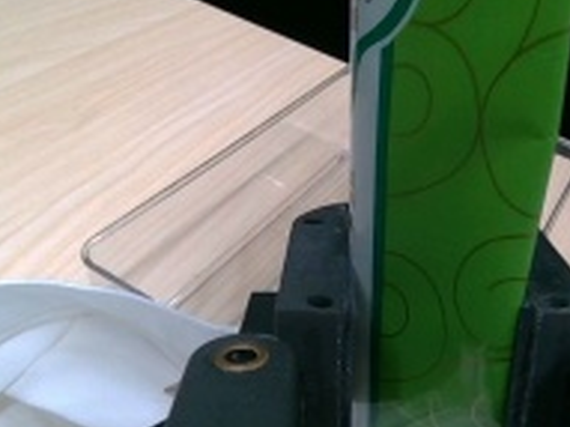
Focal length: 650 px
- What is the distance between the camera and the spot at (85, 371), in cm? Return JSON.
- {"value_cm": 22}
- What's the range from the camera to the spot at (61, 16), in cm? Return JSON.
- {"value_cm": 57}
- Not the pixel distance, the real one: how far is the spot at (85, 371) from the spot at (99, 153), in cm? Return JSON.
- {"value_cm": 23}
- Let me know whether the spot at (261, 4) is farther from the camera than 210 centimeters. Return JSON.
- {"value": false}
